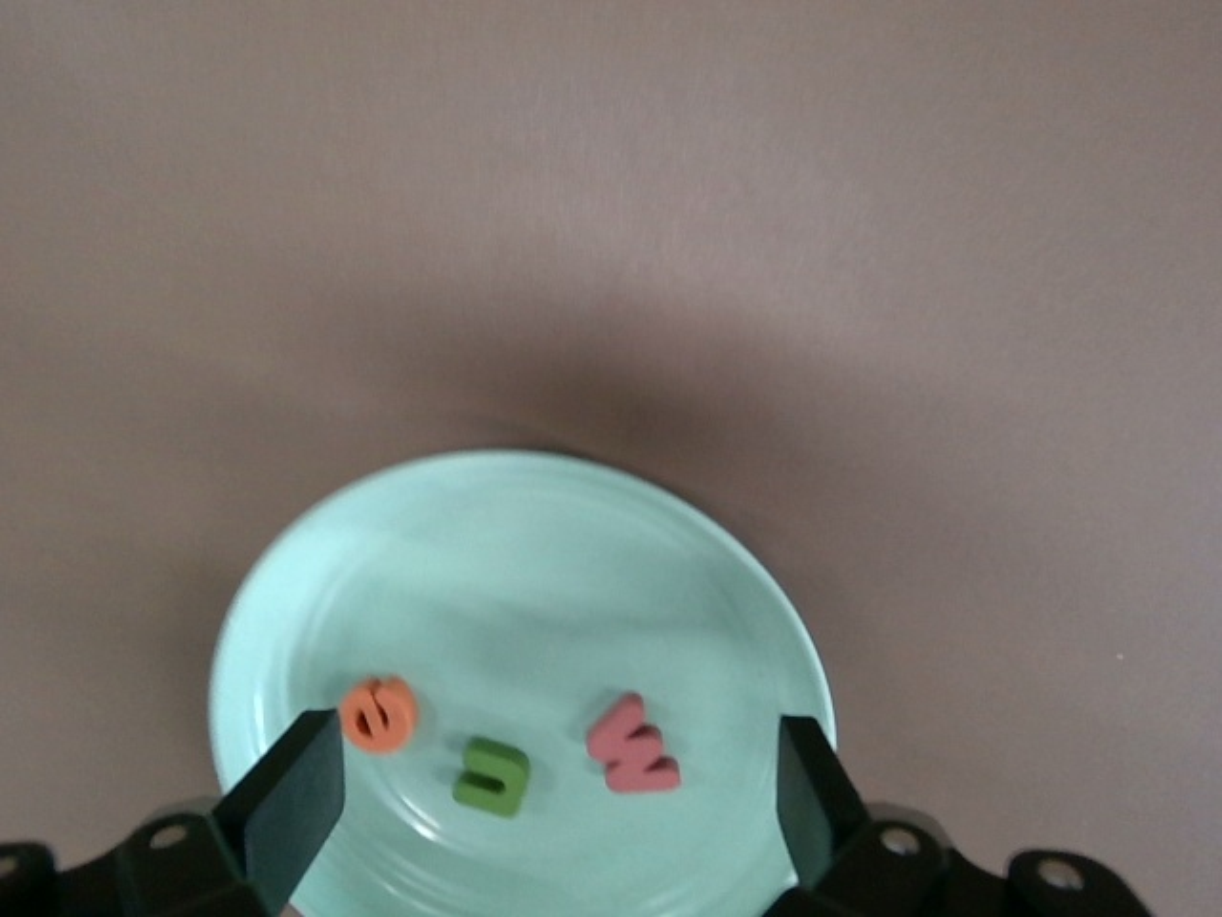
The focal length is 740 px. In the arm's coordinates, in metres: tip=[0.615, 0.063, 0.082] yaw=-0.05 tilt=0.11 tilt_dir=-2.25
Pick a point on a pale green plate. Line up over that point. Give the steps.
Pale green plate: pixel (516, 554)
Spot straight below the gripper: (596, 594)
Error right in the picture ≈ -0.026 m
Error up in the picture ≈ 0.014 m
Picture right, in the arm's axes = (cos(yaw), sin(yaw)) = (cos(-0.05), sin(-0.05)) = (0.999, -0.050)
Picture up, in the arm's axes = (-sin(yaw), cos(yaw)) = (0.050, 0.999)
Move = error right × picture right + error up × picture up = -0.026 × (0.999, -0.050) + 0.014 × (0.050, 0.999) = (-0.025, 0.015) m
New position = tip + move = (0.615, 0.063) + (-0.025, 0.015) = (0.590, 0.078) m
Length of the move = √((-0.025)² + 0.015²) = 0.029 m
Already lined up (within 0.02 m)? 0.029 ≥ 0.02, so no
